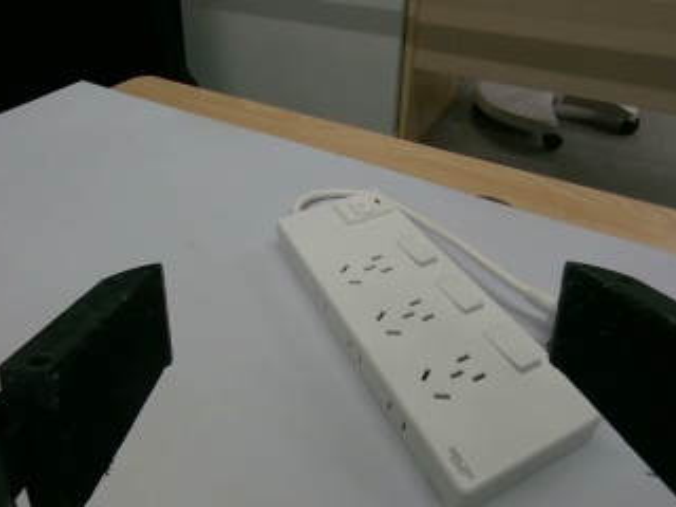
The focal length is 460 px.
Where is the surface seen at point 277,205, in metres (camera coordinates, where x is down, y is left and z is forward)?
(-0.040, 0.051, 0.386)

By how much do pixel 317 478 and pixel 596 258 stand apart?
0.826 ft

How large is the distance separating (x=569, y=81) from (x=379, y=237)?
1.259m

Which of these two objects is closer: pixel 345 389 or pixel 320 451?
pixel 320 451

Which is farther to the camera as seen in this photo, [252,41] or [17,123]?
[252,41]

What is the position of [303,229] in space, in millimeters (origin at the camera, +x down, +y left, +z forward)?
(-17, 25, 323)

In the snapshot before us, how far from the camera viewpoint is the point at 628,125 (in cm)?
179.4

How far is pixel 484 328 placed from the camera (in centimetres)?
25.6

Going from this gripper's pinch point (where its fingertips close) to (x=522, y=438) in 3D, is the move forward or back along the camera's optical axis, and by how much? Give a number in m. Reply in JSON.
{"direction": "forward", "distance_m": 0.097}

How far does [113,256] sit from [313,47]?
1419mm

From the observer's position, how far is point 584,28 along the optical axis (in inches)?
47.85

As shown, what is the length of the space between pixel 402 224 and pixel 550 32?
1.213 metres

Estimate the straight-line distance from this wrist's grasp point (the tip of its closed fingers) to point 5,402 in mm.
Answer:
74

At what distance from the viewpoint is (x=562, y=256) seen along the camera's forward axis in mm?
339

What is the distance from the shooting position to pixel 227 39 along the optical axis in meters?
1.705

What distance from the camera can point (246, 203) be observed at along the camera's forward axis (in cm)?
38.8

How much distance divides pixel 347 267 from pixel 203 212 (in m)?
0.152

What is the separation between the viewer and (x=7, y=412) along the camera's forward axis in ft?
0.193

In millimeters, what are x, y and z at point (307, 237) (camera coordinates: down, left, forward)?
(-11, 21, 316)

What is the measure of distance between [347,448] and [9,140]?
1.618 ft

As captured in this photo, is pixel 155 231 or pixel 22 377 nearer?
pixel 22 377

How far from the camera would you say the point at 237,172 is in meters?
0.427

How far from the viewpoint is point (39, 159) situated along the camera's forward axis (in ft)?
1.475

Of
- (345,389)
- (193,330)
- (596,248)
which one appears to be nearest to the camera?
(345,389)

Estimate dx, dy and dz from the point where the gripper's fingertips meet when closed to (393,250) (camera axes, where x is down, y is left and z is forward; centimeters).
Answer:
(-0.9, -3.2, 19.3)

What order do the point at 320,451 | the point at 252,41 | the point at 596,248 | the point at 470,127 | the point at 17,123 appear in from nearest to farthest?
the point at 320,451, the point at 596,248, the point at 17,123, the point at 252,41, the point at 470,127

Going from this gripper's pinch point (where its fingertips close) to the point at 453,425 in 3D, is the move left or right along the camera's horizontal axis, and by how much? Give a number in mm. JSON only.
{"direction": "right", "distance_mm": 49}
